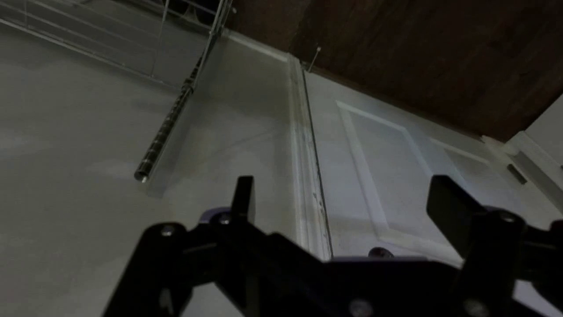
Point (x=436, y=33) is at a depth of 980 millimetres.
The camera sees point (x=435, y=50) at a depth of 1009 millimetres.
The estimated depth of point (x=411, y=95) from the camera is 1092 millimetres.
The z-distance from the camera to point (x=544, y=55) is 997 millimetres.
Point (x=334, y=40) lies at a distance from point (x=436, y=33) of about 309 millimetres.
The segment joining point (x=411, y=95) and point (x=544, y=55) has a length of 399 millimetres.
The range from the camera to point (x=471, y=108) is 1113 millimetres.
